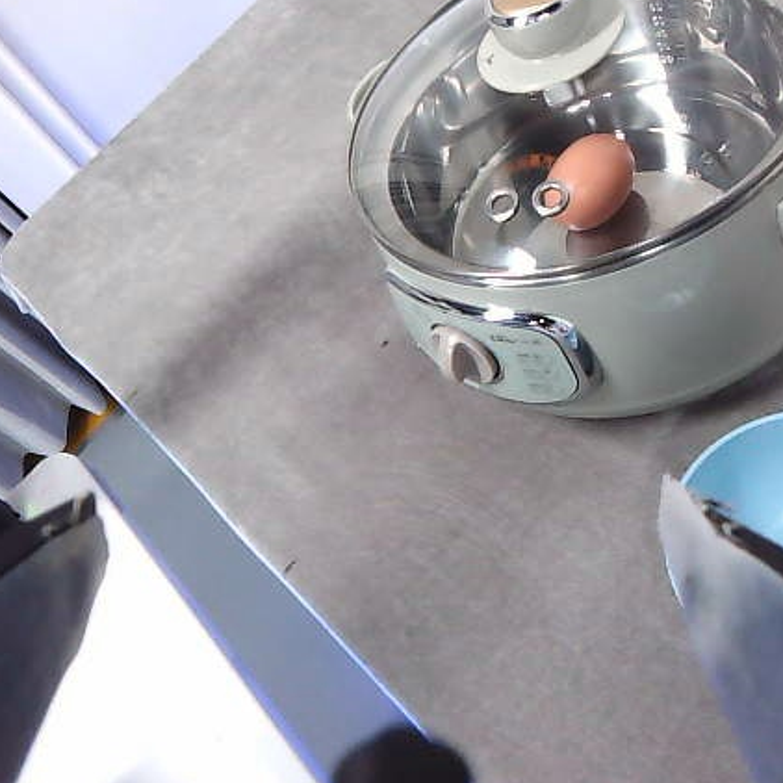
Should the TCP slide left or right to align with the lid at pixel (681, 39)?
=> Right.
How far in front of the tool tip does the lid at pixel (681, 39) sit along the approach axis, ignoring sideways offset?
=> 35.9 cm.
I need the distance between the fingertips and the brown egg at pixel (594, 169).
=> 34.5 cm.
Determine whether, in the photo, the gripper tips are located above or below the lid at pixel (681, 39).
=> Below.
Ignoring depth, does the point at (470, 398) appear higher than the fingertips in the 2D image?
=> Yes.
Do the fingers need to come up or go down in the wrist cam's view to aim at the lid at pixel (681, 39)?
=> Up.
